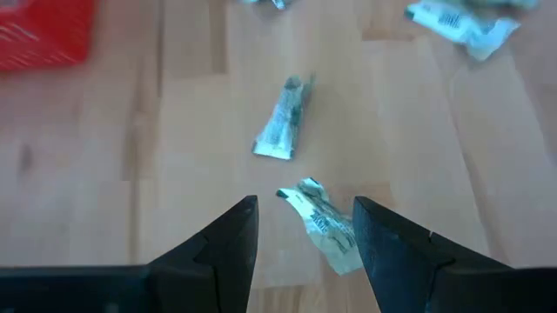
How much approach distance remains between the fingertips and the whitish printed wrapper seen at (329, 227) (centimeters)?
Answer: 2.2 centimeters
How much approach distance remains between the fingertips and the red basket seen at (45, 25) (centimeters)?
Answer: 6.8 centimeters
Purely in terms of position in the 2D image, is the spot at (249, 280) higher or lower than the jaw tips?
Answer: lower
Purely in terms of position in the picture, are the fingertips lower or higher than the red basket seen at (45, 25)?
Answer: lower
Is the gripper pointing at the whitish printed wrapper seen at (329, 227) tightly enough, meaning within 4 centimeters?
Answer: yes
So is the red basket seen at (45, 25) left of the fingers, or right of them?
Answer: left
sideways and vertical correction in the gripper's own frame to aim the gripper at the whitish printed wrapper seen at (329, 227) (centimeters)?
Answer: 1.3 centimeters right, 2.3 centimeters down
